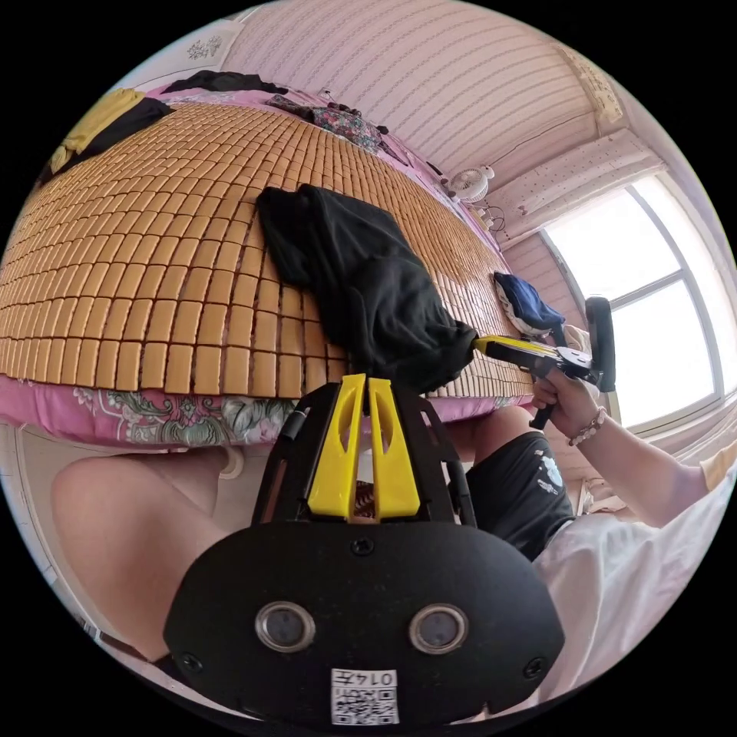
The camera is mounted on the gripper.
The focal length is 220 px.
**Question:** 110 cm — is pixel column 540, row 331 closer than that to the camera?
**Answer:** Yes.

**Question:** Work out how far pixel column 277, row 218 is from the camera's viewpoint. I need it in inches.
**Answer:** 7.8 in.

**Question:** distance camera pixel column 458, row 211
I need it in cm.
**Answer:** 86.1 cm.

